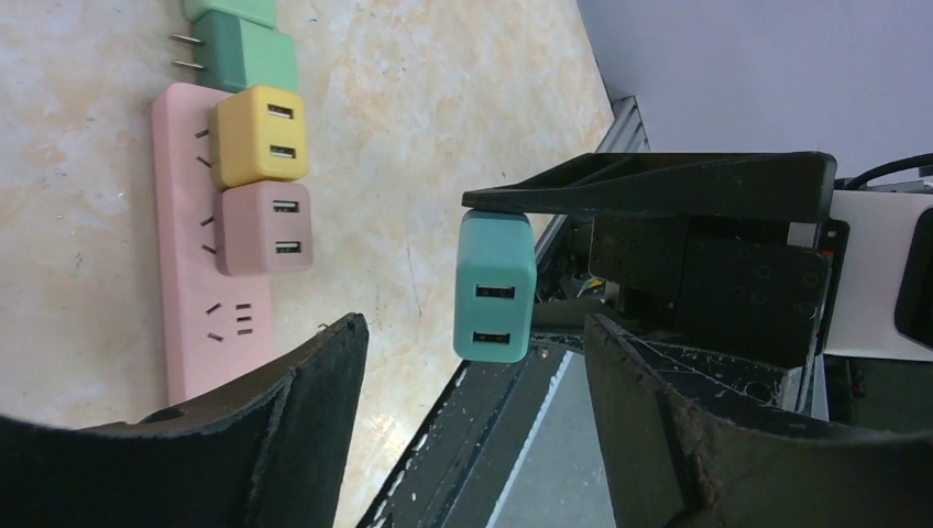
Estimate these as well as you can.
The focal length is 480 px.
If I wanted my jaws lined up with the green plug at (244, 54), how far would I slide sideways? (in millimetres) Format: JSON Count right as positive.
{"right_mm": -119}
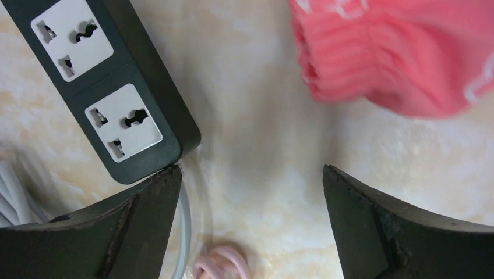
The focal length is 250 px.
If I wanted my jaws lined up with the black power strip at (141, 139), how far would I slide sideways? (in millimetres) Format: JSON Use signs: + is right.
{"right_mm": -59}
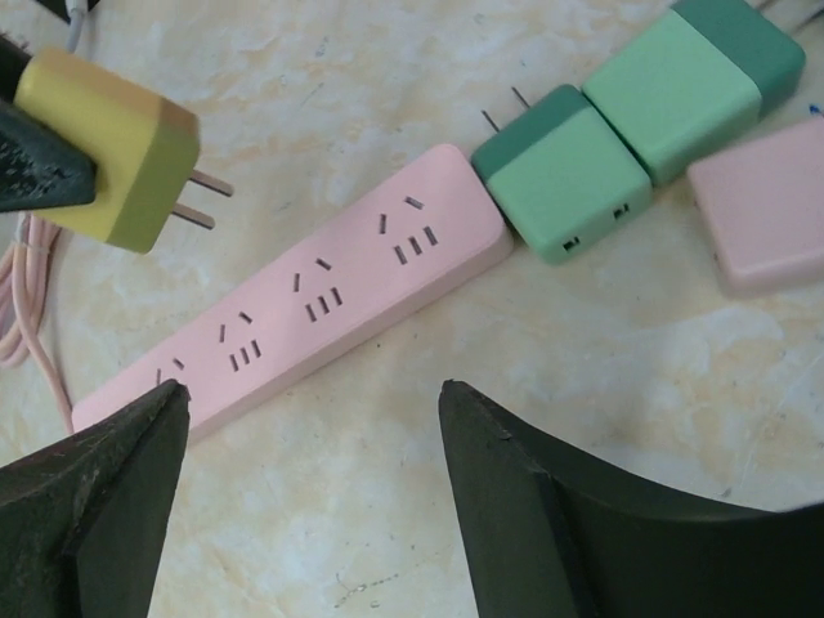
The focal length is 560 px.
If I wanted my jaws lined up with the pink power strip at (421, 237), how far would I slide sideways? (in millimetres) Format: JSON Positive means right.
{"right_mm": 36}
